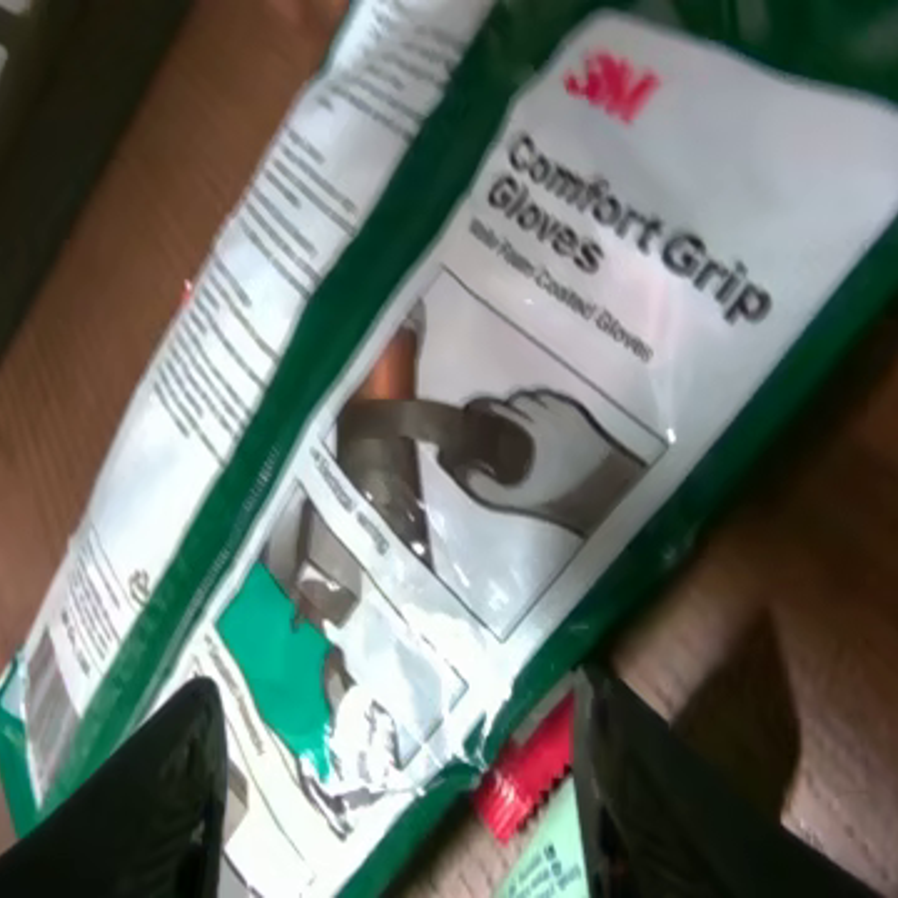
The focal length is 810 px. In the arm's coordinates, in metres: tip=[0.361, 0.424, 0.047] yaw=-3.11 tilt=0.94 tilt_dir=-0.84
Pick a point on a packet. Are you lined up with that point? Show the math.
Packet: pixel (564, 253)
Going straight down, the gripper lands at: (525, 723)
Offset right in the picture ≈ 0.013 m
Offset up in the picture ≈ 0.068 m
Picture right, in the arm's axes = (cos(yaw), sin(yaw)) = (cos(-3.11), sin(-3.11)) = (-1.000, -0.032)
Picture up, in the arm's axes = (-sin(yaw), cos(yaw)) = (0.032, -1.000)
Move = offset right × picture right + offset up × picture up = 0.013 × (-1.000, -0.032) + 0.068 × (0.032, -1.000) = (-0.011, -0.068) m
New position = tip + move = (0.361, 0.424) + (-0.011, -0.068) = (0.350, 0.356) m
Length of the move = √((-0.011)² + (-0.068)²) = 0.069 m
Lined up (within 0.02 m)? 0.069 ≥ 0.02, so no
